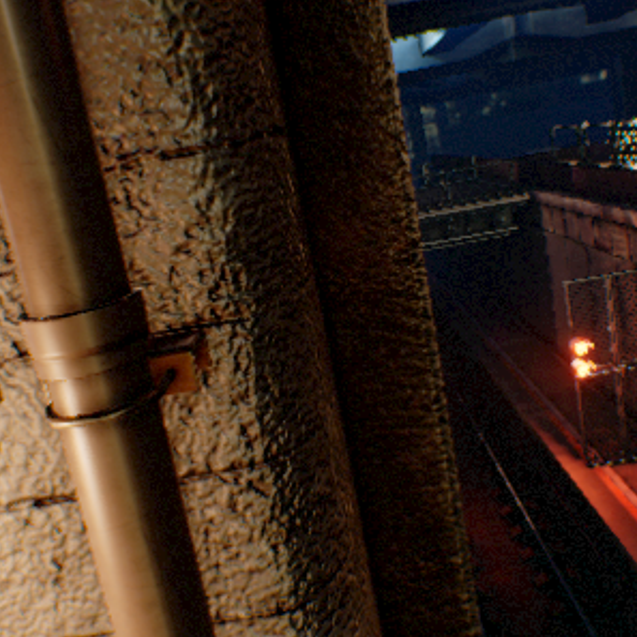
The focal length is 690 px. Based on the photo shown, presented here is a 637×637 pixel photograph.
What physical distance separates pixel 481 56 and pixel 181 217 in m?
50.7

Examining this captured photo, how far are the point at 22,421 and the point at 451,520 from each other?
1.65 m

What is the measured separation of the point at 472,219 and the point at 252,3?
26.9 meters

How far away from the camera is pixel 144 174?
1580 millimetres

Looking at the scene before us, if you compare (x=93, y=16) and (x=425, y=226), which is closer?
(x=93, y=16)

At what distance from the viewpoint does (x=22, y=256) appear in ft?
4.15

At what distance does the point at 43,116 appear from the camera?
1.20 m

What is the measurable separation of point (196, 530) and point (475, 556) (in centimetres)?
1692

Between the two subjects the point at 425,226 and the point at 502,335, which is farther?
the point at 502,335

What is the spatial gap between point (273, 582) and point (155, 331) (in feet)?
2.43

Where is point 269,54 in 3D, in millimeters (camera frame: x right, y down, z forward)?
(-139, -739, 1881)

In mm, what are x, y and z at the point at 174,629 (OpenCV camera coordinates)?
(-300, 644, 1455)

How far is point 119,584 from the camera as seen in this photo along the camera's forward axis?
1.42 metres

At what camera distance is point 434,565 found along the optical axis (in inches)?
107

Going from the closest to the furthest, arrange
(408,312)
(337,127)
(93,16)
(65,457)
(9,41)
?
1. (9,41)
2. (93,16)
3. (65,457)
4. (337,127)
5. (408,312)

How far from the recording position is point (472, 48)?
1810 inches

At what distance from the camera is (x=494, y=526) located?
60.3 feet

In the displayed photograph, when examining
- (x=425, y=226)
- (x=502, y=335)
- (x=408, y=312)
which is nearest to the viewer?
(x=408, y=312)

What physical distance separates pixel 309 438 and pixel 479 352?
26981 millimetres

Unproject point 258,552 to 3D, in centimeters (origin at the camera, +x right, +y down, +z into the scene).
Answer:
(-16, 61, 182)

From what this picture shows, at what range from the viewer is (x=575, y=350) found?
1703cm

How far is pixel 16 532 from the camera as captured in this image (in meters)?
1.81
